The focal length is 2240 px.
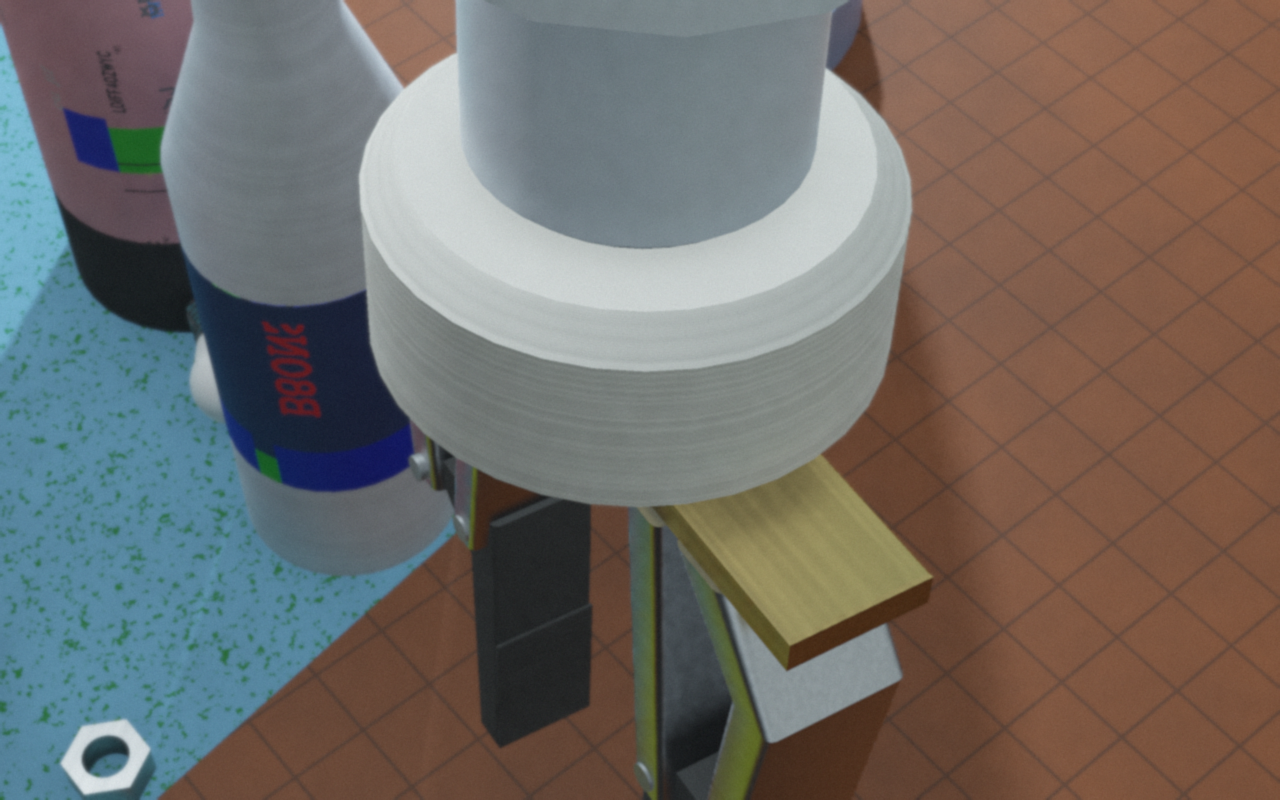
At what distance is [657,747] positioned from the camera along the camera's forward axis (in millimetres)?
315

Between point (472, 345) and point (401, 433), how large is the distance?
1.010 feet

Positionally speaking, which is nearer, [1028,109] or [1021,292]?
[1021,292]

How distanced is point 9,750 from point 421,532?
120 mm

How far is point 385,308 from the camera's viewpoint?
0.277 meters

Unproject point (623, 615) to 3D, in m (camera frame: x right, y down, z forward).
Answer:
(-0.004, 0.058, 0.601)

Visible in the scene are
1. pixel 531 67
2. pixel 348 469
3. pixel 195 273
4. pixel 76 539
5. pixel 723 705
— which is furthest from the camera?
pixel 76 539

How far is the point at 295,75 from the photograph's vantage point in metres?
0.478

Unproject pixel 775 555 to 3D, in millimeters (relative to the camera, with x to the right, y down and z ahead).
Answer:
(17, 19, 276)

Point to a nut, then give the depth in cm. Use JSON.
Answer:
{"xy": [102, 746], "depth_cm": 57.1}

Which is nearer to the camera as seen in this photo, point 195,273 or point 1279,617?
point 195,273

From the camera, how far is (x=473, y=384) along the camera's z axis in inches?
10.55

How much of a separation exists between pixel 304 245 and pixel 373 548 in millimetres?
124

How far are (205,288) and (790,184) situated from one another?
28.5 centimetres

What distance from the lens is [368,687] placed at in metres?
0.587

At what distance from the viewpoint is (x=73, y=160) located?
1.997 feet

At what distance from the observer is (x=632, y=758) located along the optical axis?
575 mm

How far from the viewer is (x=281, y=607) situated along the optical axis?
602mm
